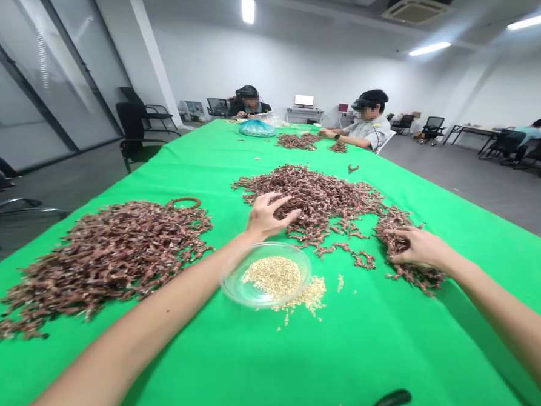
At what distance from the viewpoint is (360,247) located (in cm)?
41.3

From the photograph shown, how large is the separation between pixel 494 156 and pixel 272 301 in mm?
6556

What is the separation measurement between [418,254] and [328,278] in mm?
178

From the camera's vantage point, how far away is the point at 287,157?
3.379 feet

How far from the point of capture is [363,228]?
0.477 metres

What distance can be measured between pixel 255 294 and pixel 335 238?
224 millimetres

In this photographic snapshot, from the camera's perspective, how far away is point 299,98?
16.476ft

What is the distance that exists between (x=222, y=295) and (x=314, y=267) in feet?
0.555

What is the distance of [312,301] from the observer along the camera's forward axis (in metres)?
0.323

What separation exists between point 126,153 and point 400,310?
229.3cm

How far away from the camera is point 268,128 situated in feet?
4.806

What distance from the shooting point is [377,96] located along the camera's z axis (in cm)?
125.0

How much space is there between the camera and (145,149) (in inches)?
91.07

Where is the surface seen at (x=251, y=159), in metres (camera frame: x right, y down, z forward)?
(-0.085, -0.278, 0.960)

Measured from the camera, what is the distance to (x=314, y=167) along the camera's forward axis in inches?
35.37

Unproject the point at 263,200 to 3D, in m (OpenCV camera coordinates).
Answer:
(-0.013, -0.007, 0.464)

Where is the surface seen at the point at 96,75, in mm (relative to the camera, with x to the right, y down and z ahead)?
(-2114, -2141, 2869)
